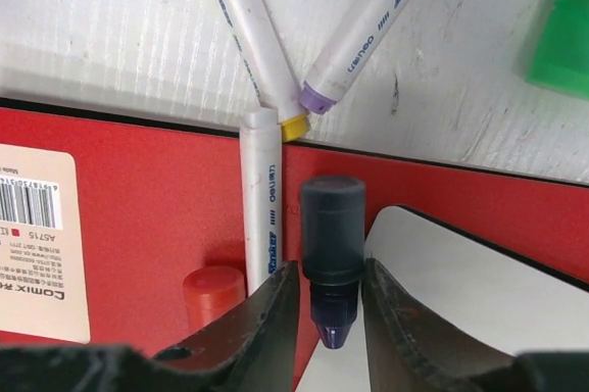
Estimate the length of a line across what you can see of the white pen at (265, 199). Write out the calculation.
True size: about 1.2 cm
Edge pixels: (243, 201), (281, 199)
Size in the image = sqrt((281 - 243)^2 + (201 - 199)^2) = 38 px
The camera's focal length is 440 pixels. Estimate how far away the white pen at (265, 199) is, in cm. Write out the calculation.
Depth = focal length * true size / size in the image = 440 * 1.2 / 38 = 13.9 cm
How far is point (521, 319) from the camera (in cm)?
14.7
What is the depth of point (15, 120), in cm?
14.8
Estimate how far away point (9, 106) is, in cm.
15.0
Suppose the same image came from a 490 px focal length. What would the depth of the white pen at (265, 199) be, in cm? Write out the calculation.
Depth = focal length * true size / size in the image = 490 * 1.2 / 38 = 15.5 cm
